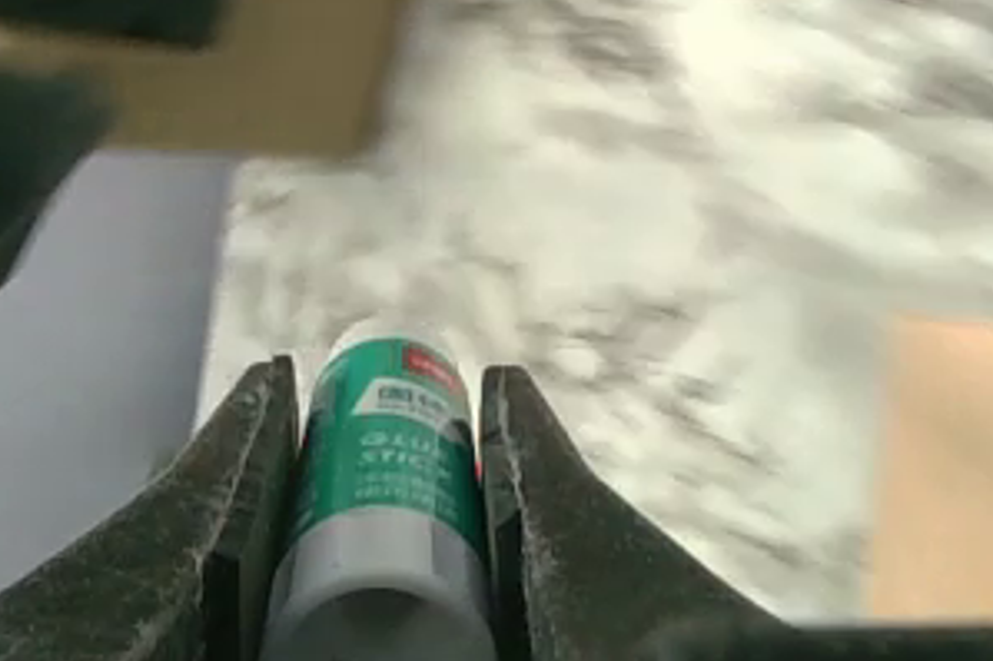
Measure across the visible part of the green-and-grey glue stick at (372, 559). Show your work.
Physical size ≈ 1.4 cm
Endpoints: (283, 559), (486, 559)
Apparent size = 486 - 283 = 203 px
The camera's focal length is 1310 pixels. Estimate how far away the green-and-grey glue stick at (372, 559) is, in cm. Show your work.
Depth = focal length * physical size / apparent size = 1310 * 1.4 / 203 = 9.0 cm
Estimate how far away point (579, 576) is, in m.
0.086
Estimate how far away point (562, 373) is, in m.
0.468
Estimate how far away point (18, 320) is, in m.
0.767
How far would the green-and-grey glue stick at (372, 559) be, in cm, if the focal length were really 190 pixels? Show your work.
Depth = focal length * physical size / apparent size = 190 * 1.4 / 203 = 1.3 cm
